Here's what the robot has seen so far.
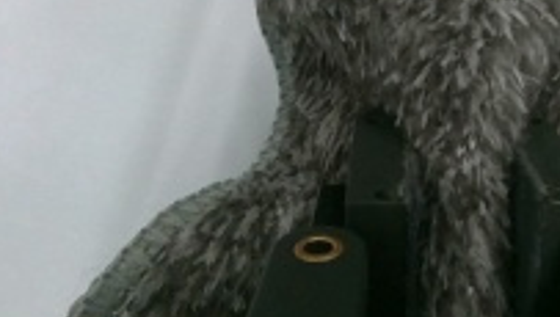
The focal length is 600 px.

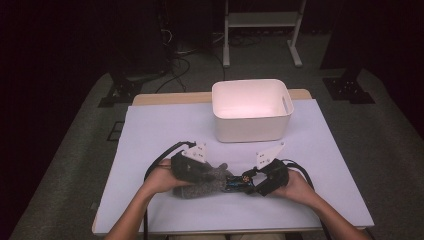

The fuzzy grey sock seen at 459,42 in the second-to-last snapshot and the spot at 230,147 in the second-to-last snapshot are 4.7 inches apart.
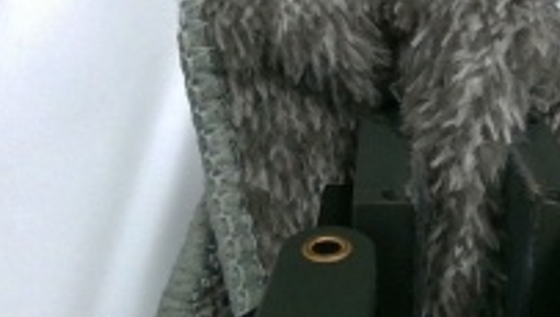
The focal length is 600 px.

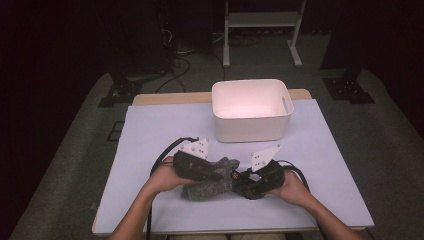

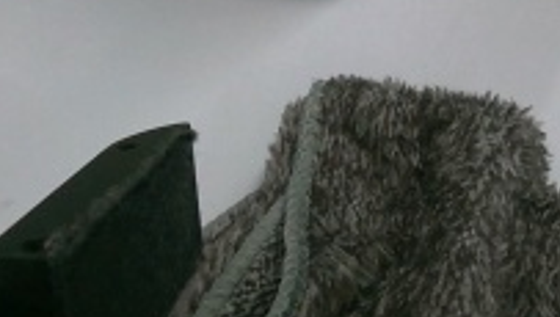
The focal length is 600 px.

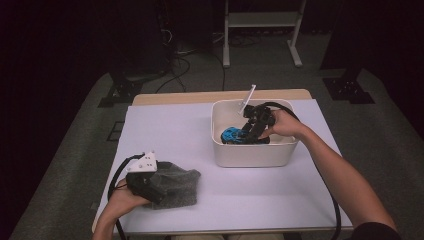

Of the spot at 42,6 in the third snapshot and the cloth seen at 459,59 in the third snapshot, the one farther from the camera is the spot at 42,6 in the third snapshot.
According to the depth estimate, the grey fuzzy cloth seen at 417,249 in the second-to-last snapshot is 6.0 inches from the camera.
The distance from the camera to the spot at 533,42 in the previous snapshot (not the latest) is 9.1 inches.
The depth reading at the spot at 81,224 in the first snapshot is 7.8 inches.
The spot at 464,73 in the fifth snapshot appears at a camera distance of 8.9 inches.
